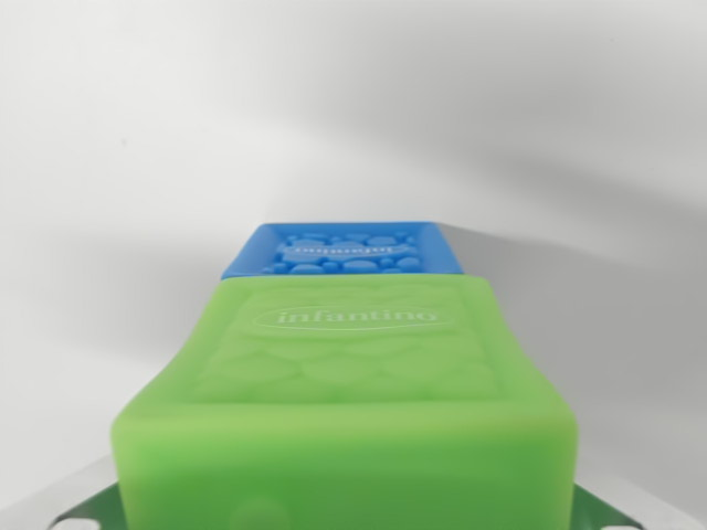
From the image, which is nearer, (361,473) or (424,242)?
(361,473)

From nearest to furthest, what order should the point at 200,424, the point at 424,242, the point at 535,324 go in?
the point at 200,424, the point at 424,242, the point at 535,324

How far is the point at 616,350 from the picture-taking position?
0.589 feet

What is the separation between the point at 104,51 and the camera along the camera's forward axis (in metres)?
0.155

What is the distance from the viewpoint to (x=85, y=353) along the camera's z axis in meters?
0.180

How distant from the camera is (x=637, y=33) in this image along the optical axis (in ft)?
0.503

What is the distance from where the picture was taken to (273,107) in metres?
0.159

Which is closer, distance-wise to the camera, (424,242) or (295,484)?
(295,484)

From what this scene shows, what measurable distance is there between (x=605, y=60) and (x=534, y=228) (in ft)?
0.163

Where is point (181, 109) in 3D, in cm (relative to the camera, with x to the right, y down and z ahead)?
(-5.1, -4.4, 15.9)

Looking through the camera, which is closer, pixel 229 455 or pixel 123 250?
pixel 229 455

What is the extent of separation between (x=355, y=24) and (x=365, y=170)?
0.039 m

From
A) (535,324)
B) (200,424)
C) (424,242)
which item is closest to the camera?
(200,424)

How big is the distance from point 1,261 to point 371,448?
0.153 meters

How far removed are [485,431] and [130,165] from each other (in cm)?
13.5

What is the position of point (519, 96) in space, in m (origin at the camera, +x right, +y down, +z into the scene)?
(0.044, -0.048, 0.158)

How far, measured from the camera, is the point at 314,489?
7.0 centimetres

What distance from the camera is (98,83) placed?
0.516 ft

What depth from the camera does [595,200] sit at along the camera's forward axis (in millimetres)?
166

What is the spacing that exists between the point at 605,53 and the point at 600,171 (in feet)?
0.106

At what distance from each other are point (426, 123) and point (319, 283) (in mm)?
72

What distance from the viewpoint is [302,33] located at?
15.3 cm

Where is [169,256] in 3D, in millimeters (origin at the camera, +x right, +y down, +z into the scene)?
(-59, -3, 171)
